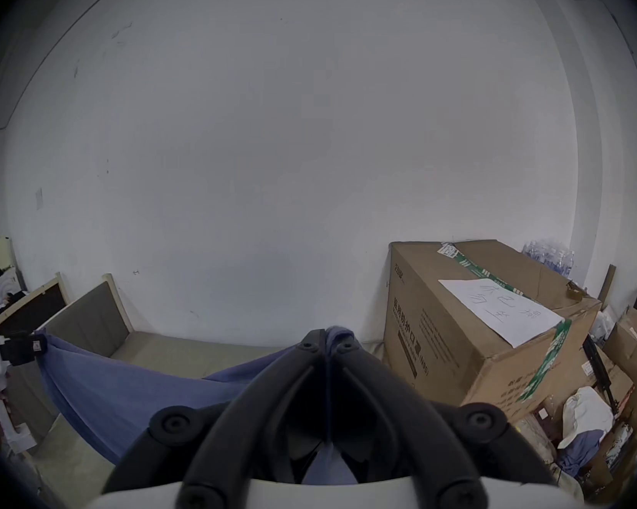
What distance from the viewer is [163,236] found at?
0.833m

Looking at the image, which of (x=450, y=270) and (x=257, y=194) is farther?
(x=257, y=194)

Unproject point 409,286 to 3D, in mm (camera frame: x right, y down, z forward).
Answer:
(284, 102, 640)

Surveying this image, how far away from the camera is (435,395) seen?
16.29 inches

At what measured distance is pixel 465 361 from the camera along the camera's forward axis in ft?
1.047

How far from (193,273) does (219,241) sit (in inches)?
8.78

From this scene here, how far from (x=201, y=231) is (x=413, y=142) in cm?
90.2

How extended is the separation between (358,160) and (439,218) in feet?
1.314

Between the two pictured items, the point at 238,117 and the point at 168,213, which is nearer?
the point at 238,117

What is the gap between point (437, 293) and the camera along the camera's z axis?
47.3 centimetres

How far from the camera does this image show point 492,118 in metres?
0.608

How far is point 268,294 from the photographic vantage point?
0.912 m

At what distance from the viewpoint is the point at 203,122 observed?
668mm

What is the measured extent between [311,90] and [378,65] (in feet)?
0.899

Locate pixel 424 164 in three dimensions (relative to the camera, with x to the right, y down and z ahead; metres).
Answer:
(0.397, -0.335, 0.709)

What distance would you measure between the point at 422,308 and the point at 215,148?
34.85 inches

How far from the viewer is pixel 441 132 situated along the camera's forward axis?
2.160 feet

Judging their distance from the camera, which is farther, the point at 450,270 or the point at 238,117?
the point at 238,117

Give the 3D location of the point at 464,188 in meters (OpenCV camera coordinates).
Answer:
(0.591, -0.260, 0.731)

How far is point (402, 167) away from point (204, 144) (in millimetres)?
758

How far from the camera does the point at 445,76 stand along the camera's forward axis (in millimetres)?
567
